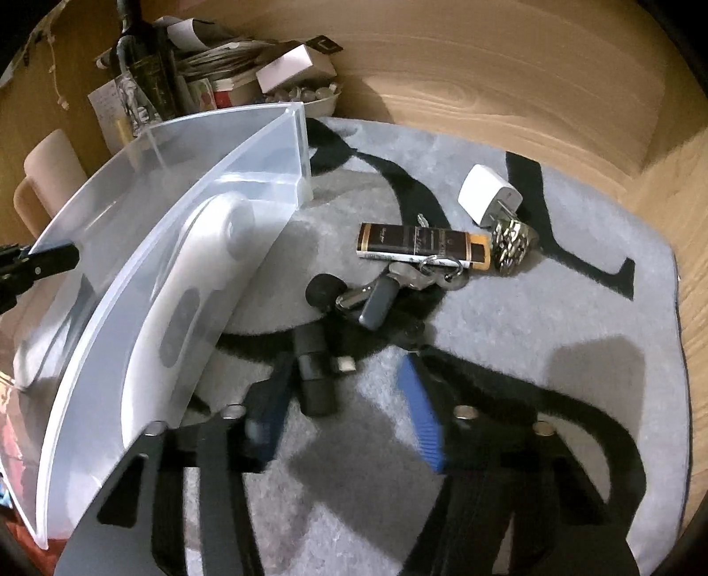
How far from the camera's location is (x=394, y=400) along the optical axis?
0.378 feet

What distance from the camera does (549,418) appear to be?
100mm

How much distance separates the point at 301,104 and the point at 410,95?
21.7cm

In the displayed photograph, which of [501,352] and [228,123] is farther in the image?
[228,123]

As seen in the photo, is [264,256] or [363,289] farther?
[264,256]

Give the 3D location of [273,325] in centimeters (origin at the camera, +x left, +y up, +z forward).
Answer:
(3.8, -1.6, 14.0)

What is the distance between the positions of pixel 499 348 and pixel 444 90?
0.30m

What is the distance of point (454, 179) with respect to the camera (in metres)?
0.21

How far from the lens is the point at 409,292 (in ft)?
0.49

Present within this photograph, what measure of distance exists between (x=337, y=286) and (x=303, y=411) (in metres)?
0.06

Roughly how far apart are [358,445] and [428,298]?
8.5 cm

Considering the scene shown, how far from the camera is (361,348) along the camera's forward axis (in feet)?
0.43

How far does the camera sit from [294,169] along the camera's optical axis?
0.542 ft

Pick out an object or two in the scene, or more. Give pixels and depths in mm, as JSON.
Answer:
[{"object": "brown-and-gold stick", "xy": [423, 246], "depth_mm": 148}, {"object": "bin", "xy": [177, 186], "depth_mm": 214}, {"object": "white charger", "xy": [487, 195], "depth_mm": 156}, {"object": "small black adapter", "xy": [314, 368], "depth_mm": 119}]

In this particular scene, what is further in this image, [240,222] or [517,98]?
[517,98]

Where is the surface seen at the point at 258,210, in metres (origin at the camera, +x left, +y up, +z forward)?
(0.050, 0.048, 0.145)

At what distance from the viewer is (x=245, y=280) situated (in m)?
0.15

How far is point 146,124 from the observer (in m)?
0.20
